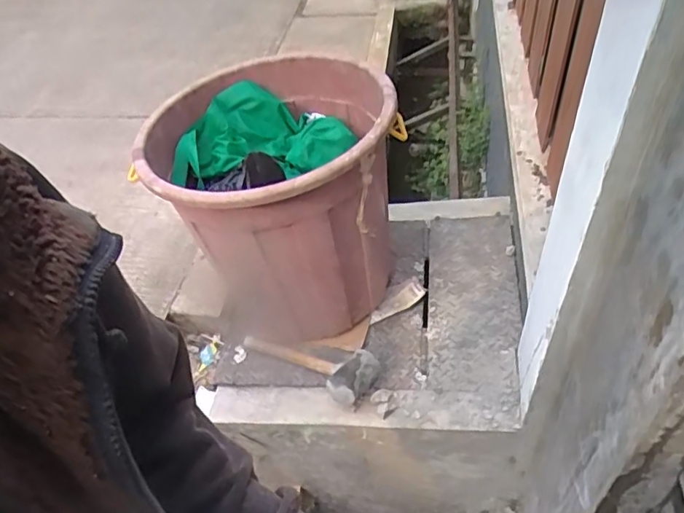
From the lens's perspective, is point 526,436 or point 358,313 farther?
point 358,313

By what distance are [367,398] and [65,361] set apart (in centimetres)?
91.8

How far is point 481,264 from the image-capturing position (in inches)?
49.21

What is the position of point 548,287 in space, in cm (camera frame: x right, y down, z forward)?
(35.4, 5.3, 95.7)

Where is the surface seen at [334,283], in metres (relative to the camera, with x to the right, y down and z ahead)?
(-0.014, 0.051, 1.038)

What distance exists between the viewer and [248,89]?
3.739 ft

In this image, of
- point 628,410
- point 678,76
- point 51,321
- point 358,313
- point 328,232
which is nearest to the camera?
point 51,321

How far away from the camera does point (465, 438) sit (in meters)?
1.035

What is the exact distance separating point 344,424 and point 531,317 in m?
0.398

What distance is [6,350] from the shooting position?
0.193 metres

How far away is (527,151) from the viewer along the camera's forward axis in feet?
3.974

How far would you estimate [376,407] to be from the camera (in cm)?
106.5

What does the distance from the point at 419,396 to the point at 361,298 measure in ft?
0.725

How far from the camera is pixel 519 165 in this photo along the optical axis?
124.9 centimetres

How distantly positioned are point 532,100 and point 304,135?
1.785ft

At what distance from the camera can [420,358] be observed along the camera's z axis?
3.700 feet

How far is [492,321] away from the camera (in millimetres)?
1156

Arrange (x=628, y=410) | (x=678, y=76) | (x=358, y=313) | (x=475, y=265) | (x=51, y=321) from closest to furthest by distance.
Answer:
(x=51, y=321) → (x=678, y=76) → (x=628, y=410) → (x=358, y=313) → (x=475, y=265)

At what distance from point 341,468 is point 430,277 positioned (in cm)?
46.2

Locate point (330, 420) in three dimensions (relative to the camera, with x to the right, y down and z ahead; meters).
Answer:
(-0.022, 0.313, 1.068)

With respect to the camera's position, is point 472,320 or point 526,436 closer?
point 526,436

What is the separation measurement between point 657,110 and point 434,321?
68.9 cm

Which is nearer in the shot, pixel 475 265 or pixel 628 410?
pixel 628 410
